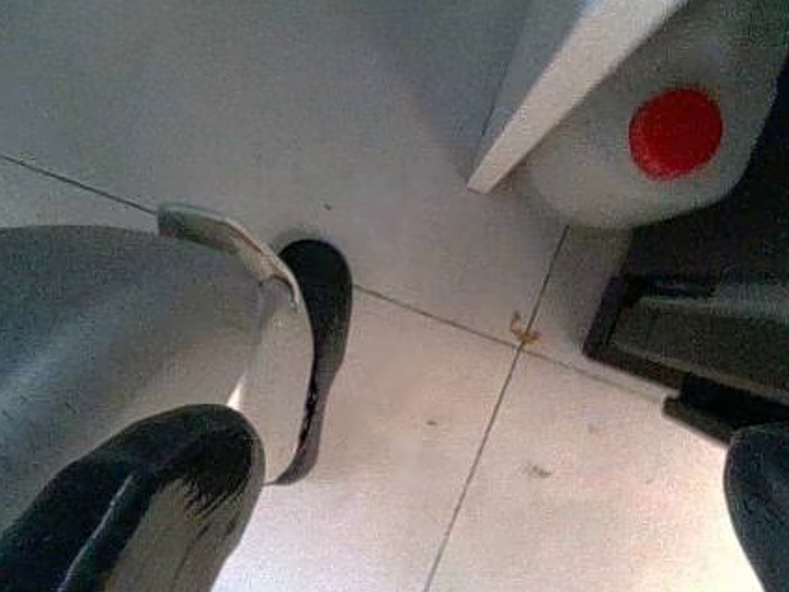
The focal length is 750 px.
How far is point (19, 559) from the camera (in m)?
0.064
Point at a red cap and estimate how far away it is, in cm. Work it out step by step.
Position in the image: (674, 131)
Edge pixels: (630, 148), (723, 117)
Size in the image = √((723 - 630)² + (148 - 117)²) = 98 px
True size ≈ 5.1 cm
Distance = focal length × true size / size in the image = 750 × 5.1 / 98 = 39.0 cm
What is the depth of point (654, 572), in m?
0.669
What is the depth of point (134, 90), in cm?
57.8
